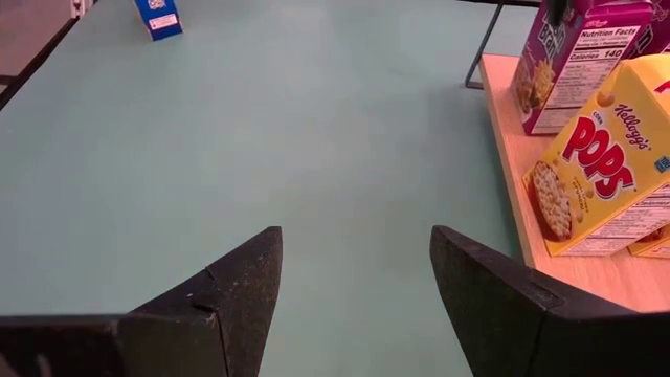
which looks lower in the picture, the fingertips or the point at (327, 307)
In the picture, the point at (327, 307) appears lower than the fingertips.
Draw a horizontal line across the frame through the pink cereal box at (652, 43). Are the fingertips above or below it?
The fingertips appear below the pink cereal box at (652, 43) in the frame.
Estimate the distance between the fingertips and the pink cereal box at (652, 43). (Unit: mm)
Around 295 millimetres, I'd say.
